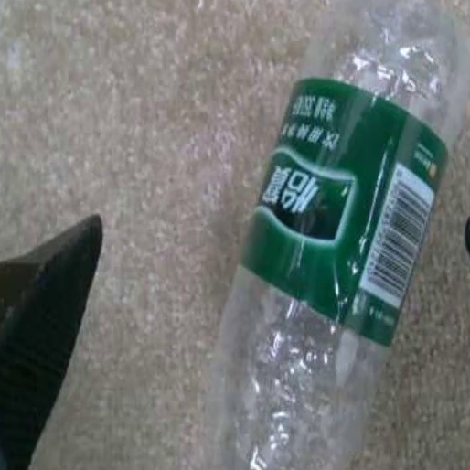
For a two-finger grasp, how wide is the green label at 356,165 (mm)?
55 mm
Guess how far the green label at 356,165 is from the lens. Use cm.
14.1 cm
